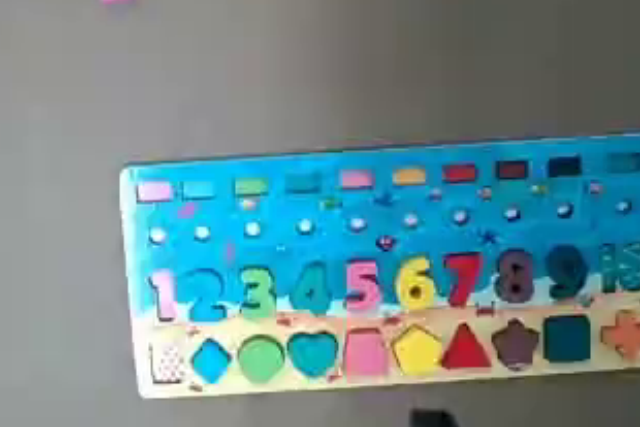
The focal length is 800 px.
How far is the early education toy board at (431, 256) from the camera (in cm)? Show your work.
Actual size ≈ 17.9 cm
Edge pixels: (425, 148), (439, 380)
Size in pixels = √((439 − 425)² + (380 − 148)²) = 232 px
Distance = focal length × actual size ÷ size in pixels = 800 × 17.9 ÷ 232 = 61.7 cm
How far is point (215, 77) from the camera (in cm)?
58.2
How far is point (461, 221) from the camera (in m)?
0.593
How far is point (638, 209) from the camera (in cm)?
59.1
